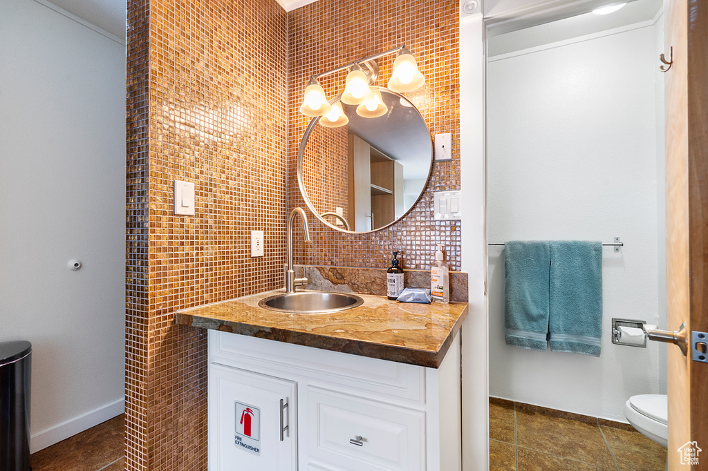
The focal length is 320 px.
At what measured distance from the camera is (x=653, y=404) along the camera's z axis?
60.8 inches

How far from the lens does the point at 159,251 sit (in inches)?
43.3

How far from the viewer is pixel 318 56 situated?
1674 millimetres

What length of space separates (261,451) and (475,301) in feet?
3.13

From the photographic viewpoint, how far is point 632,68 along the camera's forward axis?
6.48 feet

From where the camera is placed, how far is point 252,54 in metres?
1.51

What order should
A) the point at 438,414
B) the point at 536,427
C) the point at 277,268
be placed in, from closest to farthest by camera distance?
the point at 438,414
the point at 277,268
the point at 536,427

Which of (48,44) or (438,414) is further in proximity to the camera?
(48,44)

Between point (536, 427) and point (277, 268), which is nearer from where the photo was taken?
point (277, 268)

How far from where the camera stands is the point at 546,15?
4.22 feet

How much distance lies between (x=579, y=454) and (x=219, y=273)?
2102 millimetres

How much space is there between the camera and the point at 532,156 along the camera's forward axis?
2211 mm

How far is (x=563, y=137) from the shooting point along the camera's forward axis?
2135 millimetres

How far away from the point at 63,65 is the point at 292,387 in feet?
7.42

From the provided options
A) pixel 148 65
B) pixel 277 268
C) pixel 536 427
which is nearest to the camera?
pixel 148 65

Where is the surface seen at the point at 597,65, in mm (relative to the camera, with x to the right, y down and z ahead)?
(1559, -1090, 2053)

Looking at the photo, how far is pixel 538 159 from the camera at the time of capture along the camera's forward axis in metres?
2.20

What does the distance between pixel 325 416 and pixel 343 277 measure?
0.69 m

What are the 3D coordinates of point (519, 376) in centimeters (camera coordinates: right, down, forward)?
(114, 97, 222)

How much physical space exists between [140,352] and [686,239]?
1547 mm

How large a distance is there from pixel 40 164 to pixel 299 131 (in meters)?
1.45

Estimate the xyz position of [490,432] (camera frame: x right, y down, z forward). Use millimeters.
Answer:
(830, 1200, 1951)

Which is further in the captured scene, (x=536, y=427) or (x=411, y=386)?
(x=536, y=427)
